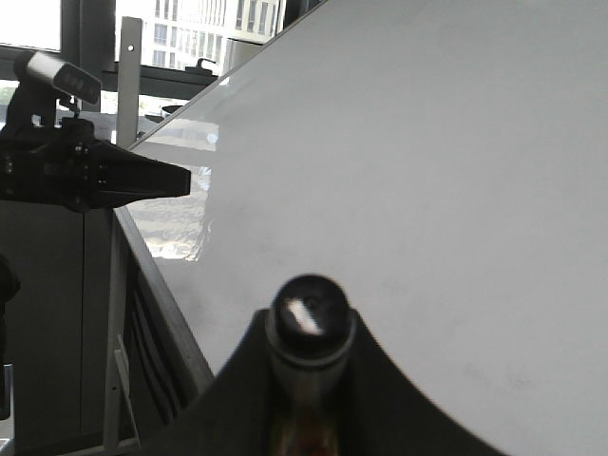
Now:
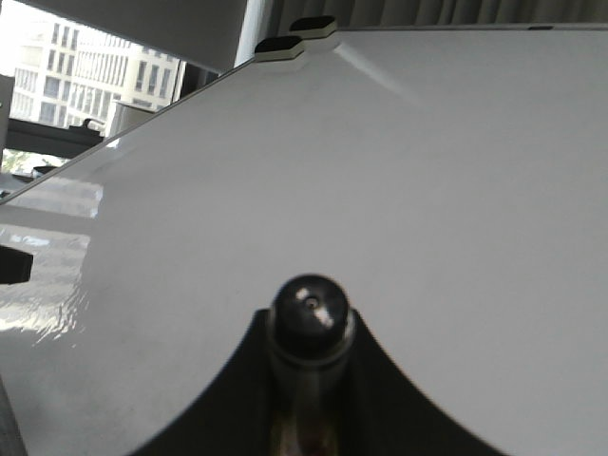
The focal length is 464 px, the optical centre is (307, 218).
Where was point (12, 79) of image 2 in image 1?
[140, 21]
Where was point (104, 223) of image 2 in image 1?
[232, 153]
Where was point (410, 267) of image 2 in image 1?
[542, 172]
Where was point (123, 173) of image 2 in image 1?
[242, 105]
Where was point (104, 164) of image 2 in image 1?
[222, 101]
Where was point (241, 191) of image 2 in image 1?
[356, 112]
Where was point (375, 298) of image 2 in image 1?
[504, 205]
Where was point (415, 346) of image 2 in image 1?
[549, 248]
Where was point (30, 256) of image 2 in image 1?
[190, 174]
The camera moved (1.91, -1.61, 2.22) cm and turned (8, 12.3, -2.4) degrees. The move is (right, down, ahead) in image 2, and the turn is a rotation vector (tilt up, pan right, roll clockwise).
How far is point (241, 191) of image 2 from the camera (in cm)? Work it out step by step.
Match in image 1: (356, 112)
Lens distortion: small
With the camera's turn undone = (356, 112) rotated by (-8, -12.3, 2.4) degrees = (259, 179)
Shift in x = 259 − 241 = 18 px
Pixels from centre = 259 − 307 = -48 px
Depth = (focal length × move right − pixels from centre × move ahead) ÷ shift = (464 × 1.91 − (-48) × 2.22) ÷ 18 = (886.24 − (-106.56)) ÷ 18 = 992.8 ÷ 18 = 55.2 cm
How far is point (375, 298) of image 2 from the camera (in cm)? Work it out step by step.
Match in image 1: (504, 205)
Lens distortion: small
With the camera's turn undone = (504, 205) rotated by (-8, -12.3, 2.4) degrees = (395, 275)
Shift in y = 275 − 298 = -23 px
Pixels from centre = 275 − 218 = 57 px
Depth = (focal length × move down − pixels from centre × move ahead) ÷ shift = (464 × (-1.61) − 57 × 2.22) ÷ (-23) = (-747.04 − 126.54) ÷ (-23) = -873.58 ÷ (-23) = 38.0 cm
